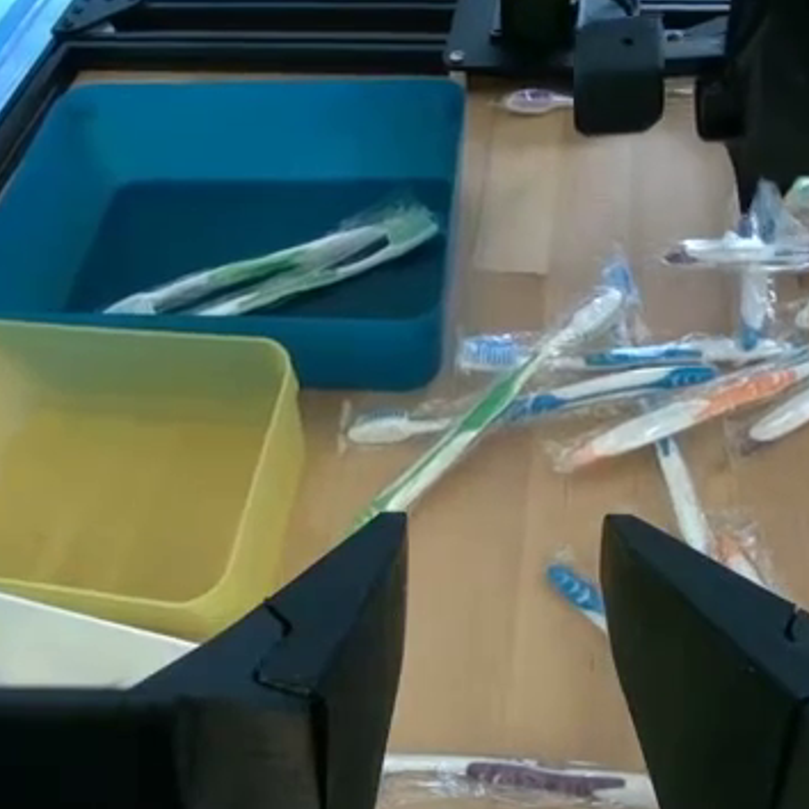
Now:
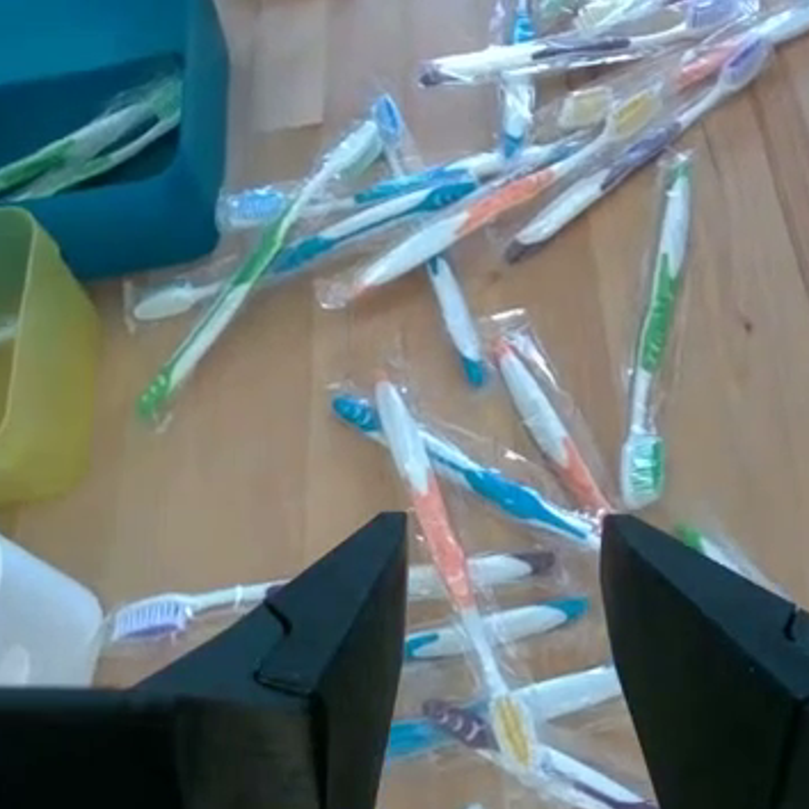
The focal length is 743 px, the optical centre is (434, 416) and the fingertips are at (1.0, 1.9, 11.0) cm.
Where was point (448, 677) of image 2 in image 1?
out of view
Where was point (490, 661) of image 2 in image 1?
out of view
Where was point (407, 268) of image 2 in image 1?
[639, 444]
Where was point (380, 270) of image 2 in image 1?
[611, 441]
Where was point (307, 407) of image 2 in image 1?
[518, 567]
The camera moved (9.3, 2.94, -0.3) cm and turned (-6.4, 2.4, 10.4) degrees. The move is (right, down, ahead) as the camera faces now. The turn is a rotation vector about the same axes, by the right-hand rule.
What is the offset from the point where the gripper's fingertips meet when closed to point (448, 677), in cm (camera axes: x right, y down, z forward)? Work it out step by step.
In image 1: out of view, so can't triangulate
Estimated depth ≈ 28.6 cm
Right of the camera = (x - centre x) · depth / focal length = (448 - 434) · 28.6 / 743 = 0.5 cm
Down from the camera = (y - centre y) · depth / focal length = (677 - 416) · 28.6 / 743 = 10.0 cm
From the fingertips = (right, down, depth) - fingertips = (0.5, 10.0, 28.6) - (1.0, 1.9, 11.0) = (-0.5, 8.1, 17.6) cm
Between the fingers? no
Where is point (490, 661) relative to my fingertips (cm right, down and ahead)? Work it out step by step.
In image 1: out of view, so can't triangulate
Estimated depth ≈ 28.5 cm
Right of the camera = (x - centre x) · depth / focal length = (490 - 434) · 28.5 / 743 = 2.1 cm
Down from the camera = (y - centre y) · depth / focal length = (661 - 416) · 28.5 / 743 = 9.4 cm
From the fingertips = (right, down, depth) - fingertips = (2.1, 9.4, 28.5) - (1.0, 1.9, 11.0) = (1.1, 7.5, 17.5) cm
Between the fingers? no
